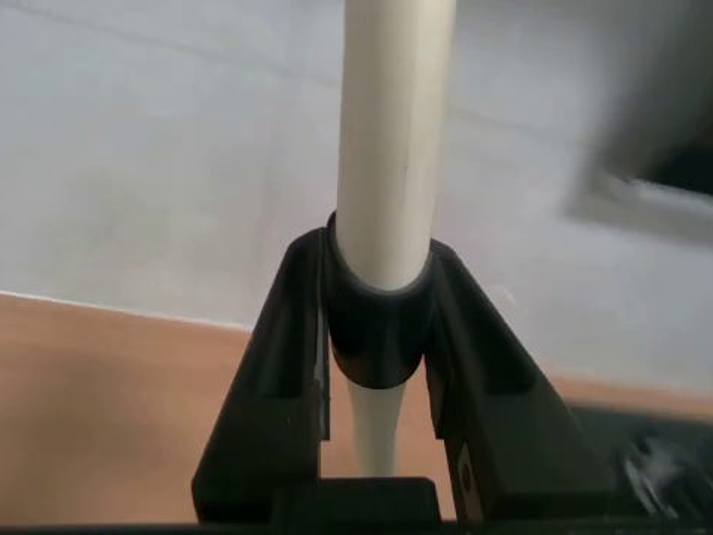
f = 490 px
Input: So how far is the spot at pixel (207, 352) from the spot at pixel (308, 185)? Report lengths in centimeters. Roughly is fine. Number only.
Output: 28
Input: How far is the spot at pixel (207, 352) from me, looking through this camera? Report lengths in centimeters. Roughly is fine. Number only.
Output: 67
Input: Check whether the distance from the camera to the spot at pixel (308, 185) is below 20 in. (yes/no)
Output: no
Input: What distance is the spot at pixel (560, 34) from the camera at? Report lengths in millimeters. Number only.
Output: 583
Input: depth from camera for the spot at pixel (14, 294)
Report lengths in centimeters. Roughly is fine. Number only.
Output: 65
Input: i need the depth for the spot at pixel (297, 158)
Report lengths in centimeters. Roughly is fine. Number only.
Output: 63
